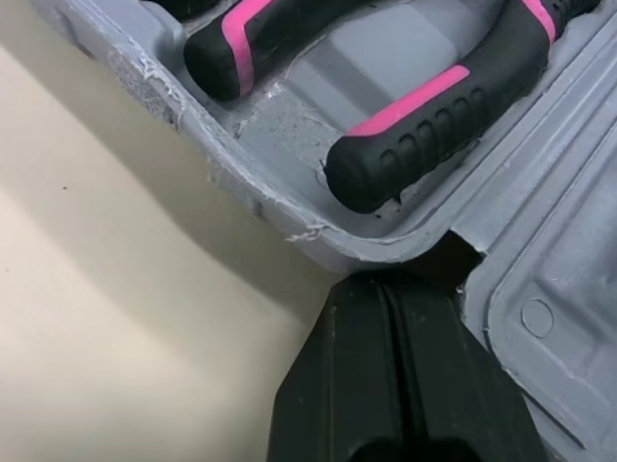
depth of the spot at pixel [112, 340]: 9.9 centimeters
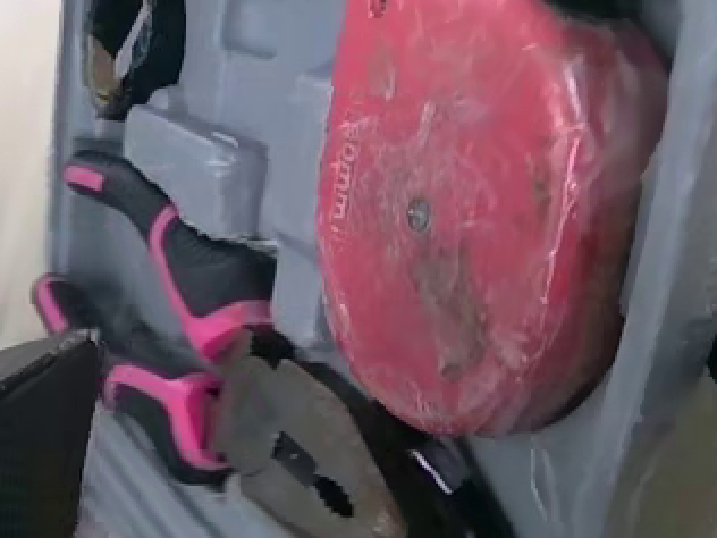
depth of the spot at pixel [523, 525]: 11.8 centimeters
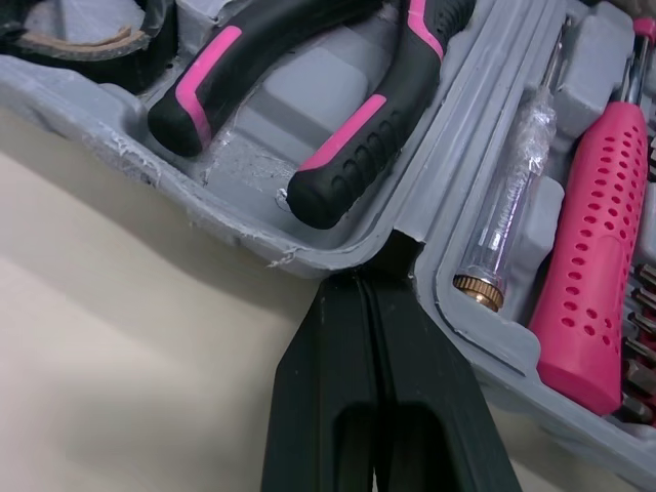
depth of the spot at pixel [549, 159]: 12.6 centimeters
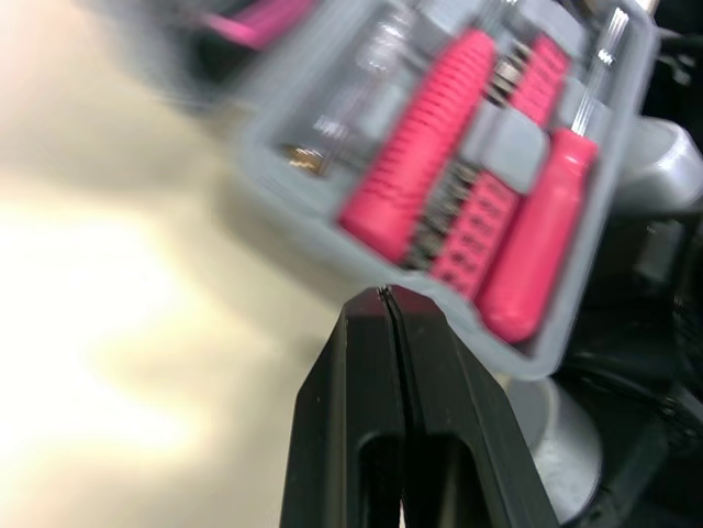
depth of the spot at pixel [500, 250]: 13.4 centimeters
